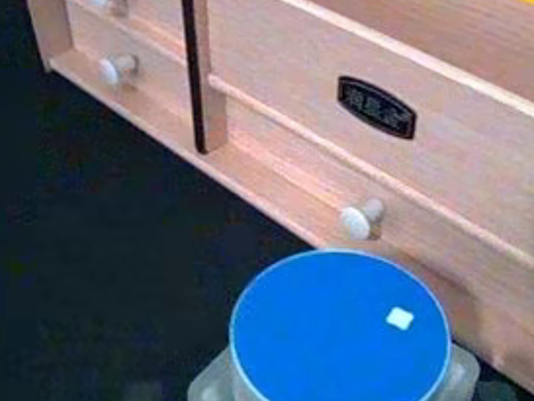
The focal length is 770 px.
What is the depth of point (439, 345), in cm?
18.3
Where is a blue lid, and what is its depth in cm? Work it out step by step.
Position in the image: (337, 329)
Edges: (231, 338), (448, 338)
Span in the image = 448 - 231 = 217 px
Actual span ~ 5.2 cm
Depth = focal length * actual span / span in the image = 770 * 5.2 / 217 = 18.5 cm
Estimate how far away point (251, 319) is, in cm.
19.0
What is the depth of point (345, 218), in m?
0.267
